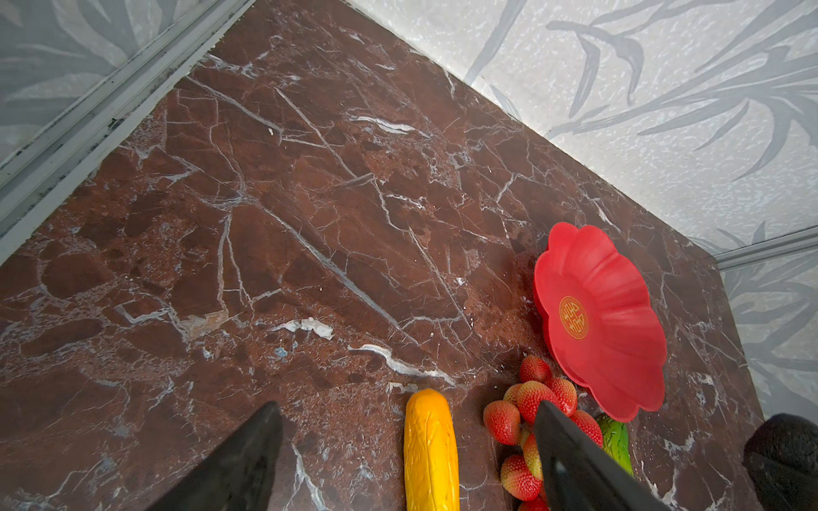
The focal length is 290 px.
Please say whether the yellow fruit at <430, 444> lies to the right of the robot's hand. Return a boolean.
True

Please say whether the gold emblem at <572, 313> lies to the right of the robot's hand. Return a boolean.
True

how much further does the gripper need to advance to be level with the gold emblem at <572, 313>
28.9 cm.

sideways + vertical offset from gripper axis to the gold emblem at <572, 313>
Right: 25.4 cm, down: 18.3 cm.

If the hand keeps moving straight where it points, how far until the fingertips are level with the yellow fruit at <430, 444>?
9.2 cm.

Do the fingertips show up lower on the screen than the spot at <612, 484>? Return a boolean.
False.

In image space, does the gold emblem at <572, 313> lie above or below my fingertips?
Above.

